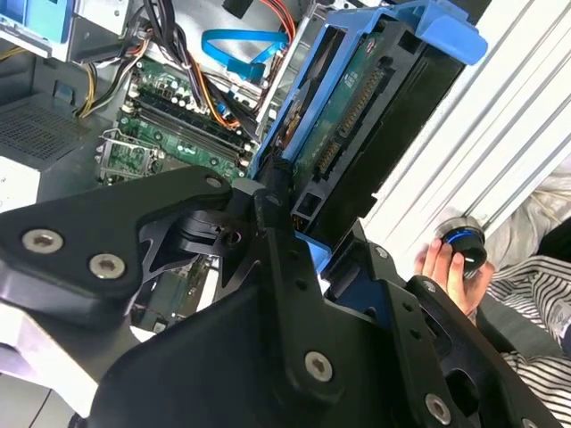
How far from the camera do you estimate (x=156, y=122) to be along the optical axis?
420 millimetres

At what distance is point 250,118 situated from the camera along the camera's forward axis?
36.2 cm

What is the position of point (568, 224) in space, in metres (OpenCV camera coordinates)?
(0.616, 0.026, 0.756)

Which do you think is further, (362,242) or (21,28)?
(21,28)

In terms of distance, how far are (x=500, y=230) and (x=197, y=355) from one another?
803 mm

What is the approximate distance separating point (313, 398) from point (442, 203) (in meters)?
0.498

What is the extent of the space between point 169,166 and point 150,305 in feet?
0.575

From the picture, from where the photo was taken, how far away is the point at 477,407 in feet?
0.285

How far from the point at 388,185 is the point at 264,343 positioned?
1.479 feet

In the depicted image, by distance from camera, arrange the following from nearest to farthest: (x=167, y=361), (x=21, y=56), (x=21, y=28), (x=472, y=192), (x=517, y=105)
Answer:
1. (x=167, y=361)
2. (x=21, y=28)
3. (x=21, y=56)
4. (x=517, y=105)
5. (x=472, y=192)

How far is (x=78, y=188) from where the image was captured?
16.49 inches

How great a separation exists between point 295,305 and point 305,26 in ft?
0.801

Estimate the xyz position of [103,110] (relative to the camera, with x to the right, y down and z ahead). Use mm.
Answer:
(-223, -126, 433)

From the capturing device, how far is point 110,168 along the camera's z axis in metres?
0.448

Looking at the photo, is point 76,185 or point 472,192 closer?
point 76,185

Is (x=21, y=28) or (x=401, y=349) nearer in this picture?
(x=401, y=349)

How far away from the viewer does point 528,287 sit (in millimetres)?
764

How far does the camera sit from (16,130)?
1.119ft

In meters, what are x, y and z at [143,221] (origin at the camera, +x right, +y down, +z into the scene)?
(-0.032, 0.002, 0.081)

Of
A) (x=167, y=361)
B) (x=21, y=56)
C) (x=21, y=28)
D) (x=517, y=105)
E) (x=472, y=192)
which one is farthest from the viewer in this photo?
(x=472, y=192)

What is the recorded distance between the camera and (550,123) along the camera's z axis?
440mm

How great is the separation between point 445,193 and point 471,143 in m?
0.076

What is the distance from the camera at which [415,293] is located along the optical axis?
4.58 inches
